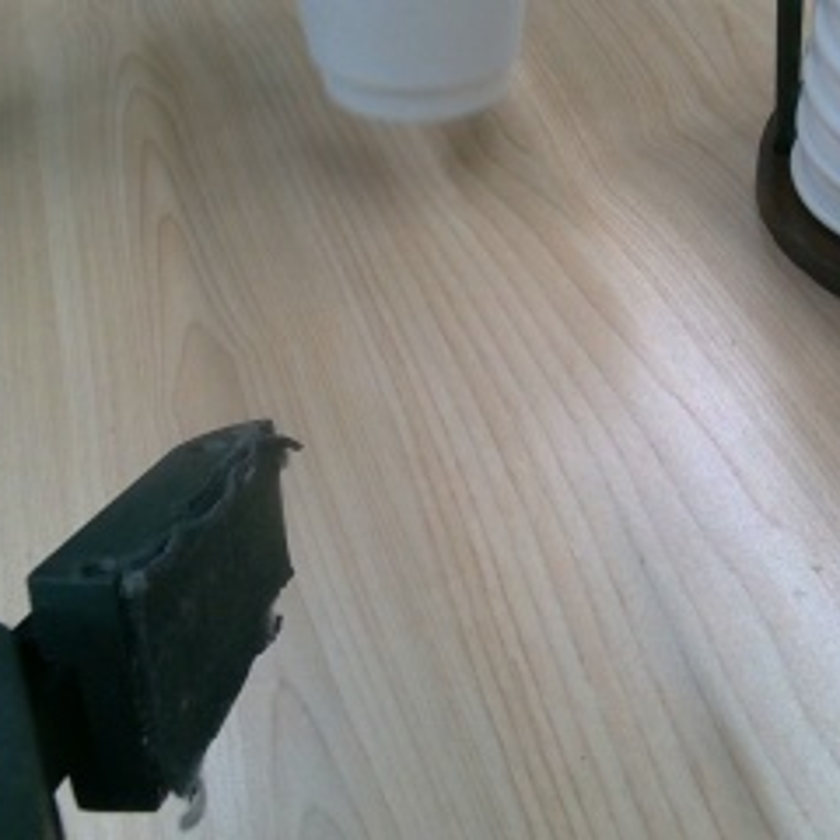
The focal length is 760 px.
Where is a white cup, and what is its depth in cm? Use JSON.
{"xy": [414, 57], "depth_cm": 22.2}
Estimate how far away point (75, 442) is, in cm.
23.7
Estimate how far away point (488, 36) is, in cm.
22.4
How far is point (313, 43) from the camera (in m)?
0.236
